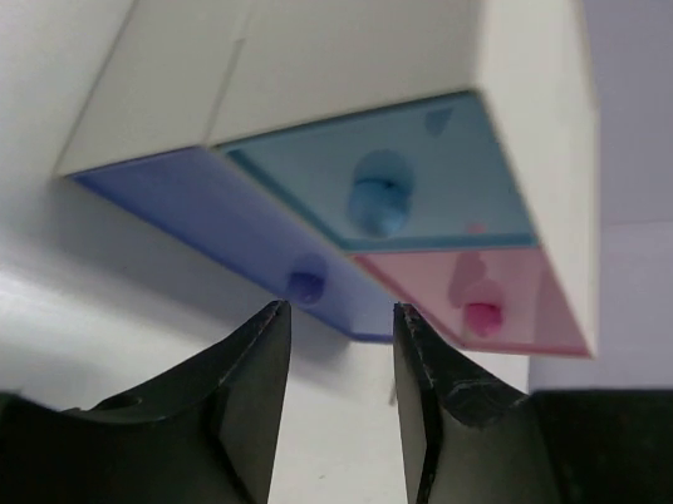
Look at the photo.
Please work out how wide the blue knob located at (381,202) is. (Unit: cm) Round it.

About 2 cm across.

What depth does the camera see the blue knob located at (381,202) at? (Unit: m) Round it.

I'd say 0.14 m.

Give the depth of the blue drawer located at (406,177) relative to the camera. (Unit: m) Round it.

0.14 m, roughly.

